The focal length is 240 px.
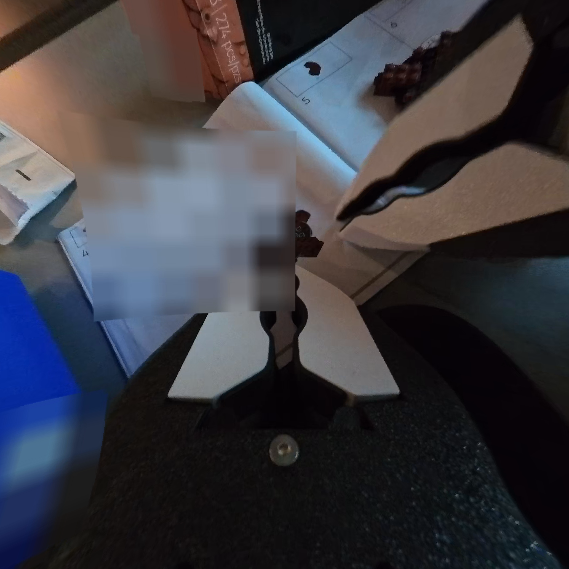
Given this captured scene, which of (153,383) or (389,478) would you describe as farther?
(153,383)

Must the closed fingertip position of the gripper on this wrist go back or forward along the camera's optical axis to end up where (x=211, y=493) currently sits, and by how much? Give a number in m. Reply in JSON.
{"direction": "back", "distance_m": 0.100}

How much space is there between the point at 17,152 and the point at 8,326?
16.3 cm

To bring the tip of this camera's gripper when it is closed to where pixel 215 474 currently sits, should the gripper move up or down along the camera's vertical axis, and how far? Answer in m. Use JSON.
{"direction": "down", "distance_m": 0.046}

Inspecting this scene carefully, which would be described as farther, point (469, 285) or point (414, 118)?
point (469, 285)

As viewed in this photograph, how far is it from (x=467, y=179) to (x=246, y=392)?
0.347 ft

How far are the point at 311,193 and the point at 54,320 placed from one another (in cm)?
19.6

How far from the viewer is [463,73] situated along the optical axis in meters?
0.086

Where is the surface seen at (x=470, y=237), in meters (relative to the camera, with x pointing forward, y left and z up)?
(0.088, -0.068, 0.017)

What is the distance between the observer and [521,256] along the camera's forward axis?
3.06 inches

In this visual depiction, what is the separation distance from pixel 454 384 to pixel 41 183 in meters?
0.307

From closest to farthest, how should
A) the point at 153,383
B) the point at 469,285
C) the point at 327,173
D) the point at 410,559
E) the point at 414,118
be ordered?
the point at 410,559
the point at 153,383
the point at 414,118
the point at 469,285
the point at 327,173

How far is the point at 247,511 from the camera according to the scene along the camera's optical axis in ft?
0.137

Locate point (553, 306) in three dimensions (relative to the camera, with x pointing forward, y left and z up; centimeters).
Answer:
(12.7, -14.3, -1.2)

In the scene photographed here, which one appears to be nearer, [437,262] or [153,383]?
[153,383]

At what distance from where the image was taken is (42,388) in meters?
0.124

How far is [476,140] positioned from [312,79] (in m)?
0.147

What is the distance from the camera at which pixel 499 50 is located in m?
0.079

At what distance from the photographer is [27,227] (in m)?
0.186

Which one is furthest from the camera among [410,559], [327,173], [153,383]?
[327,173]

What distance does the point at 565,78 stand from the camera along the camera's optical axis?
7.7 cm

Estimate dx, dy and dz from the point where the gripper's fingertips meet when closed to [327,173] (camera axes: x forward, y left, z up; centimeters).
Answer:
(1.5, -2.8, 6.5)

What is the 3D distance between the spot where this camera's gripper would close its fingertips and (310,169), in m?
0.073

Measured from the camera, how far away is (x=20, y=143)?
20.1cm

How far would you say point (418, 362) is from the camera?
72mm

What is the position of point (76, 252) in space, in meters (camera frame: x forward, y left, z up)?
(0.175, 0.153, 0.023)
